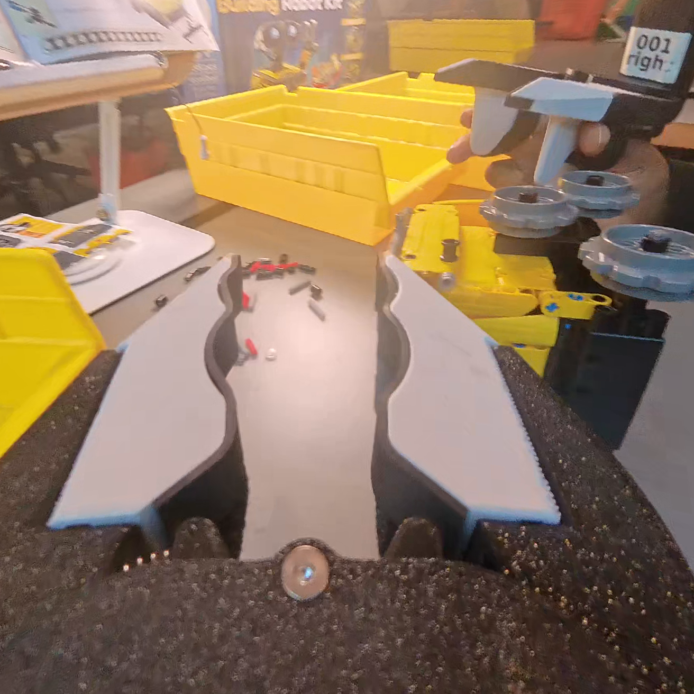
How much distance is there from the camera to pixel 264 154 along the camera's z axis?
1.366 feet

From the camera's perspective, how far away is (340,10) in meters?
0.590

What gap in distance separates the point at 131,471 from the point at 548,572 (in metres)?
0.062

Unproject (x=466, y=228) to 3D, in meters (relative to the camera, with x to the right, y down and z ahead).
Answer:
(0.060, -0.063, 0.217)

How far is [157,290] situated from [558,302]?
30.8cm

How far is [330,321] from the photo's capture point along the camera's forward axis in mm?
328

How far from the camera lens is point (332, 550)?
0.202 meters

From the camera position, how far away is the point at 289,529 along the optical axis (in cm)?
20.8

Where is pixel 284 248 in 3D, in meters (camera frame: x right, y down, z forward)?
(-0.065, -0.103, 0.415)

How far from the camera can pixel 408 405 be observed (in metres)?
0.083

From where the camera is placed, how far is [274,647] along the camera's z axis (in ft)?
0.162

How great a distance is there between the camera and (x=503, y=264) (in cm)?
18.6

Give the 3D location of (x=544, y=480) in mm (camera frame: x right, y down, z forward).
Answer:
(31, 20, 73)

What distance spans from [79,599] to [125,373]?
0.139ft

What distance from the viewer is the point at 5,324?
0.217 m
